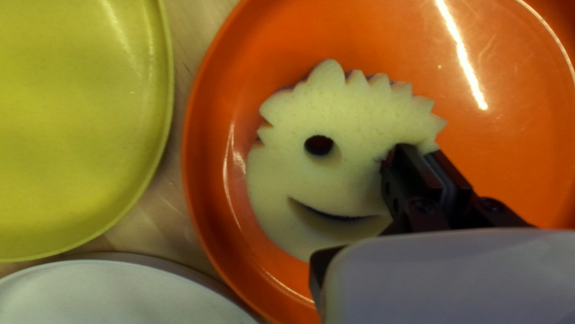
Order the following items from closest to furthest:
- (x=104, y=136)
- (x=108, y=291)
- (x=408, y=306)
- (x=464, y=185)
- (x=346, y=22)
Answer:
(x=408, y=306) < (x=464, y=185) < (x=346, y=22) < (x=104, y=136) < (x=108, y=291)

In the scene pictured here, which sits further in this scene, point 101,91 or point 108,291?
point 108,291

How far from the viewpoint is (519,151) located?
191mm

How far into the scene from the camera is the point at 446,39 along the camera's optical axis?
0.558ft

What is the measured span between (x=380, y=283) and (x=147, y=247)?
193 mm

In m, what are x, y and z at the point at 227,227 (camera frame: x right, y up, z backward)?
(-0.039, -0.038, -0.206)

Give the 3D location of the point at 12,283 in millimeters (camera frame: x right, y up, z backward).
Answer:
(-188, -78, -218)

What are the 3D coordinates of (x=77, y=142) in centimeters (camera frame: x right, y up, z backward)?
(-12.4, 1.6, -18.9)

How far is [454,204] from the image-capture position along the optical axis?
0.387 ft

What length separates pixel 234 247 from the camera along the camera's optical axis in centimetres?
21.1

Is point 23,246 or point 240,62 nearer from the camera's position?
point 240,62

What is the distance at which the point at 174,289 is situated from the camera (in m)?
0.227

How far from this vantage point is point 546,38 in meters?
0.169

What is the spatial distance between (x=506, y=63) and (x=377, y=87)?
0.092 m

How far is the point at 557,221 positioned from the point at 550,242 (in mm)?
172

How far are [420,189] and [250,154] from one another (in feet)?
0.263

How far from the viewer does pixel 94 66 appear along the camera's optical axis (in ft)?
0.573

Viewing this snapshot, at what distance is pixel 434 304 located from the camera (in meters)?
0.063

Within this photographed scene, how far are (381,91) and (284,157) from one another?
5.4cm

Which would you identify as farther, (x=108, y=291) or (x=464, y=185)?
(x=108, y=291)

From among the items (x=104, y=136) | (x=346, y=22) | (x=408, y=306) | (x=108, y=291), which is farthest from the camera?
(x=108, y=291)

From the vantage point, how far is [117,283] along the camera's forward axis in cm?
22.6

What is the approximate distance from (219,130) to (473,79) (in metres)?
0.146
